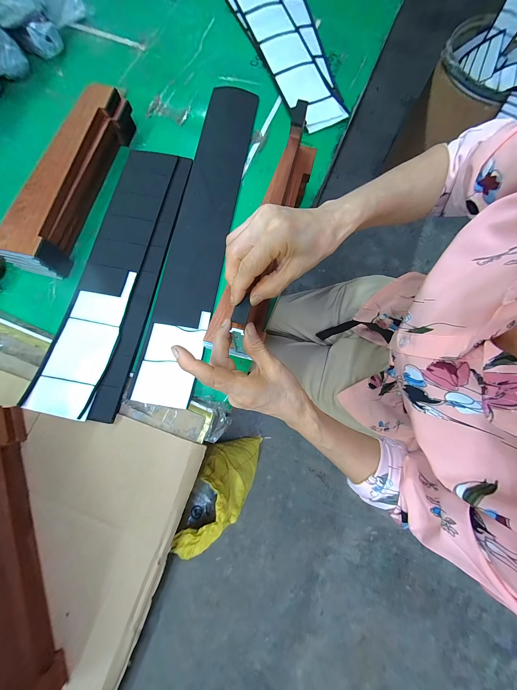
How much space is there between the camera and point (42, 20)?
18.80 inches

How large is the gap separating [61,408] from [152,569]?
0.26 metres

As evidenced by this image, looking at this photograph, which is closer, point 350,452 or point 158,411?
point 350,452

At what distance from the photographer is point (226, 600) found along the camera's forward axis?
0.87m

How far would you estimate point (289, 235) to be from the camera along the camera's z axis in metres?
0.18

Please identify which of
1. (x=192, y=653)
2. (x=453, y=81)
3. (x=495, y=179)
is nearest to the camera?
(x=495, y=179)

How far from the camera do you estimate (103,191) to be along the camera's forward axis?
42.7 centimetres

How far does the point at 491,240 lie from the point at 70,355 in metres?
0.52

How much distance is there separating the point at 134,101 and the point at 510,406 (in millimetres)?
768

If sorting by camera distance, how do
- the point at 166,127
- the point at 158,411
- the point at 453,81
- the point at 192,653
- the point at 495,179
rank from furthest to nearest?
the point at 192,653 → the point at 453,81 → the point at 166,127 → the point at 158,411 → the point at 495,179

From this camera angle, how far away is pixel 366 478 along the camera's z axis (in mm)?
258

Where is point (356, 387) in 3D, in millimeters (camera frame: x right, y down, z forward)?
(184, 79, 434)

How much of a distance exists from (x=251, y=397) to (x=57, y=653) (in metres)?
0.42

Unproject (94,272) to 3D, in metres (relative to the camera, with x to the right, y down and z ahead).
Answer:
(-0.280, -0.123, 0.393)

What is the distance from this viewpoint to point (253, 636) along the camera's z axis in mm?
863

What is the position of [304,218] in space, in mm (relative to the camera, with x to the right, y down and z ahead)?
(39, -106, 194)

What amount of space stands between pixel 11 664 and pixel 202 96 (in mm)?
902

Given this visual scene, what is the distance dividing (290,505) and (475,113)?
5.144 feet

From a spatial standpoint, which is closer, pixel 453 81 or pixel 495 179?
pixel 495 179

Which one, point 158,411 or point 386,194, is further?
point 158,411

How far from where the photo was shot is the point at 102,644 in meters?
0.29

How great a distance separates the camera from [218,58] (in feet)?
1.67

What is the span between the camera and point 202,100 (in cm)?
48.9
